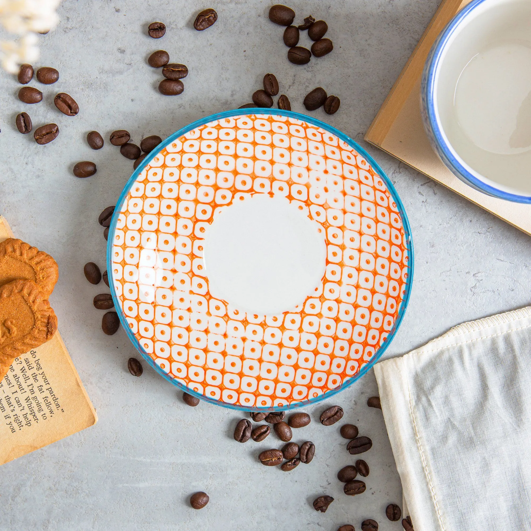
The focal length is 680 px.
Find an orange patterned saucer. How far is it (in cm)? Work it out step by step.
Position in the image: (260, 259)
Endpoints: (120, 198), (400, 321)
Span in the image = √((400 − 120)² + (321 − 198)²) = 306 px
Physical span ≈ 14.5 cm
Depth = focal length × physical span / span in the image = 680 × 14.5 / 306 = 32.2 cm
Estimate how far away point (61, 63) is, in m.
0.342
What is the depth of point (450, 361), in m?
0.353
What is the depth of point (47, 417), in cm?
34.6
